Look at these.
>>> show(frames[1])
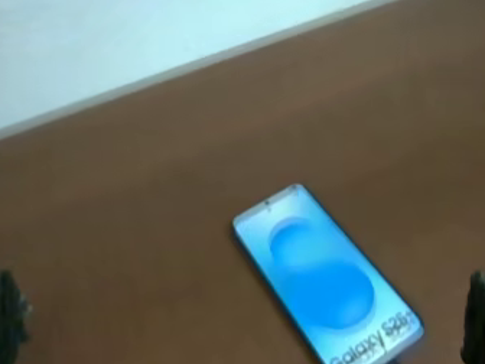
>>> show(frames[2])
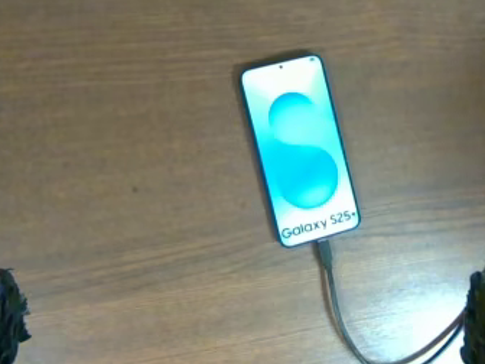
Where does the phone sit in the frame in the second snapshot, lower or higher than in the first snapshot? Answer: higher
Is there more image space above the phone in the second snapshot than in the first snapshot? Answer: no
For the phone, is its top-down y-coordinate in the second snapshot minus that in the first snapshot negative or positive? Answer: negative
